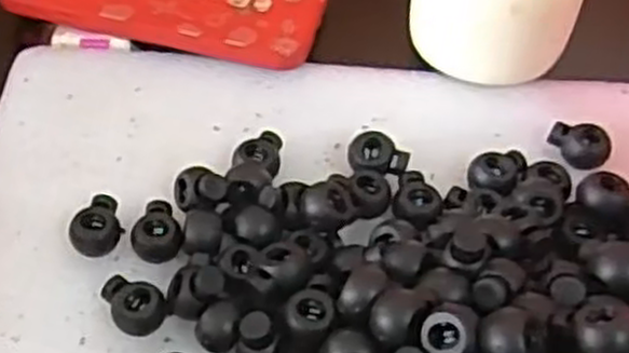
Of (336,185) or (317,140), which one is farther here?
(317,140)

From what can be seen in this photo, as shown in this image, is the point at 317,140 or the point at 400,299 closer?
the point at 400,299

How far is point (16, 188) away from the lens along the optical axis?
31.4 cm

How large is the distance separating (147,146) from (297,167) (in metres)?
0.060

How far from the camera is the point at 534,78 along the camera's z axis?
0.368 meters

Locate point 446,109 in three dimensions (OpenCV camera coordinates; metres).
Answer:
(0.053, -0.027, 0.357)

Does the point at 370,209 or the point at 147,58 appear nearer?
the point at 370,209

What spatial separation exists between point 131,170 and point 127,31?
69mm

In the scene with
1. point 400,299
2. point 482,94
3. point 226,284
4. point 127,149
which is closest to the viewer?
point 400,299

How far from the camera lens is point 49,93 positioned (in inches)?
13.51

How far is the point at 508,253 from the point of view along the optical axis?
285mm

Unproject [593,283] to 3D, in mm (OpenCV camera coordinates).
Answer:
(83, 32, 268)

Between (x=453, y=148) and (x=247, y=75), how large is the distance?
0.089m

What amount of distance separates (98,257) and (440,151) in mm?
138

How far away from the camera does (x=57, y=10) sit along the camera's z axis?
0.363m

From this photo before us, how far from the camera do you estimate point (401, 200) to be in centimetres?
31.4

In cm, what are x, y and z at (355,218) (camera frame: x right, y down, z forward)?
(1.4, 1.5, 31.2)

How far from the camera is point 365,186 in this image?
31.4 cm

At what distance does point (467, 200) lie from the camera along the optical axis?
315mm

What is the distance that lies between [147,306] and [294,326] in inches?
1.93

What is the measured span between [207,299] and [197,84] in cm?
11.1

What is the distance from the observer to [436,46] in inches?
14.32

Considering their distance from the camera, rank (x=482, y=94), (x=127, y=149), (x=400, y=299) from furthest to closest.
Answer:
(x=482, y=94), (x=127, y=149), (x=400, y=299)
